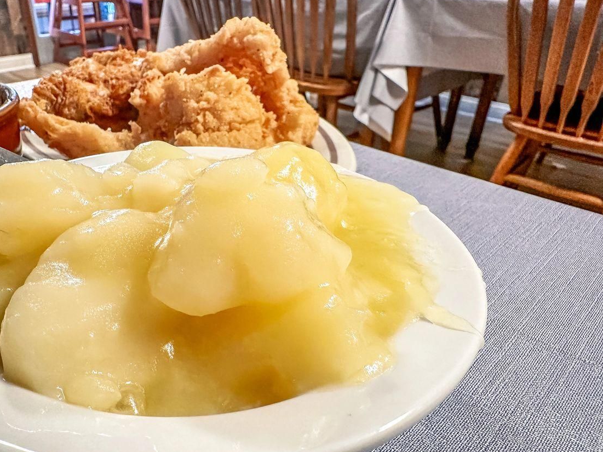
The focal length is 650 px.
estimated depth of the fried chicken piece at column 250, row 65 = 18.0 inches
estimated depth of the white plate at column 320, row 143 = 18.2 inches
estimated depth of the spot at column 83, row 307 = 9.4 inches
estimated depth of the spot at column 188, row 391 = 9.2 inches
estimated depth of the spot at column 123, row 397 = 9.1 inches
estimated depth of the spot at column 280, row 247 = 9.2 inches
